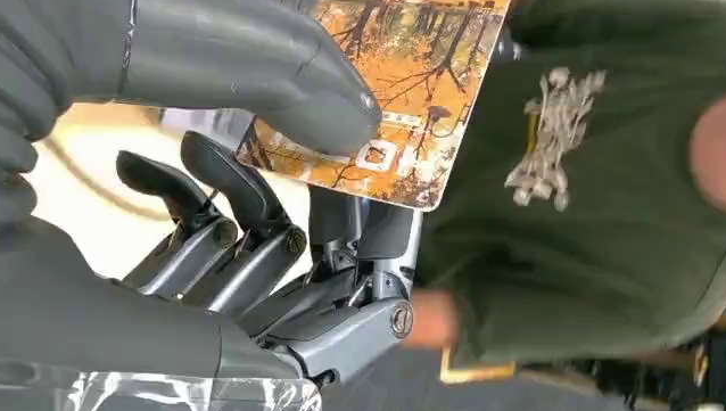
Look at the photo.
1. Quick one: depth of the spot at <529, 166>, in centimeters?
approximately 58.9 centimetres
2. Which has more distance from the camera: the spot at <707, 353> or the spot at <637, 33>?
the spot at <707, 353>
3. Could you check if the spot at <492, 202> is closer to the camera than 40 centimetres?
no
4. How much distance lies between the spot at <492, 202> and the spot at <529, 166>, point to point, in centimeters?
approximately 6.1 centimetres
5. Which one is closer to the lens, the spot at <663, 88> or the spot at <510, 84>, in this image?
the spot at <663, 88>
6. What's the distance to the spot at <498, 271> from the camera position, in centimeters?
approximately 60.5 centimetres
